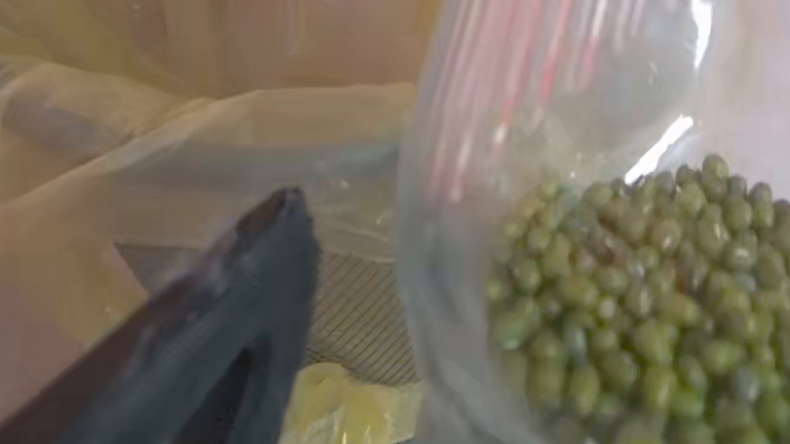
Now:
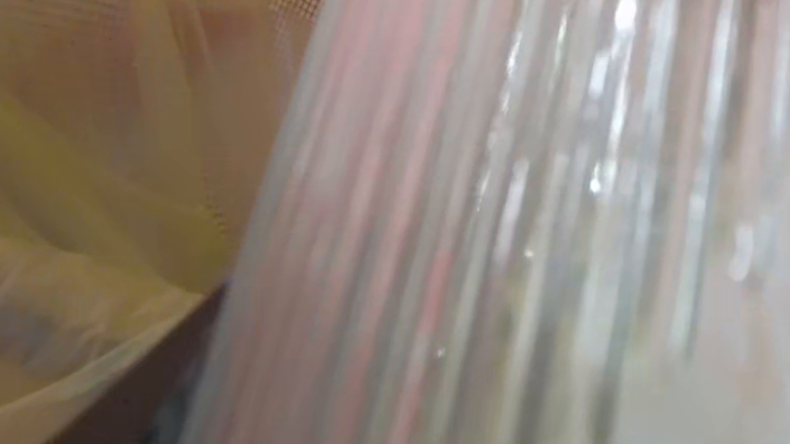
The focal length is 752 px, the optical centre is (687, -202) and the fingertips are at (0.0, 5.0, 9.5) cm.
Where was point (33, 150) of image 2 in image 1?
[68, 27]
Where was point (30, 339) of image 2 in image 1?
[78, 133]
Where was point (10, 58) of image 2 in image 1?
out of view
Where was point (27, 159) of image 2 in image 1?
[63, 34]
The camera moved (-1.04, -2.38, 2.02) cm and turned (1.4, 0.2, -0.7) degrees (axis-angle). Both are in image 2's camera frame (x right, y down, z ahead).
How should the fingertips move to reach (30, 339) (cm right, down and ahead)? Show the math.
Match in image 1: (78, 133)
Lens distortion: small
Corrected for the turn = (78, 133) rotated by (-1.4, -0.2, 0.7) degrees = (63, 149)
Parallax in y = 149 − 339 = -190 px
Pixels from centre = 149 − (-202) = 351 px
Depth = (focal length × move down − pixels from centre × move ahead) ÷ parallax = (752 × (-2.38) − 351 × 2.02) ÷ (-190) = (-1789.76 − 709.02) ÷ (-190) = -2498.78 ÷ (-190) = 13.2 cm
Right of the camera ≈ -11.6 cm
Down from the camera ≈ 8.9 cm
From the fingertips = (right, down, depth) − fingertips = (-11.6, 8.9, 13.2) − (0.0, 5.0, 9.5) = (-11.6, 3.9, 3.7) cm
Would the fingertips close on that exact spot? no
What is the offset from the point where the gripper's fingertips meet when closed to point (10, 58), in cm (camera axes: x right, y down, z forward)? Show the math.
Match in image 1: out of view, so can't triangulate
Estimated depth ≈ 22.0 cm
Right of the camera ≈ -19.8 cm
Down from the camera ≈ 7.1 cm
From the fingertips = (right, down, depth) − fingertips = (-19.8, 7.1, 22.0) − (0.0, 5.0, 9.5) = (-19.8, 2.1, 12.5) cm
Would the fingertips close on that exact spot? no
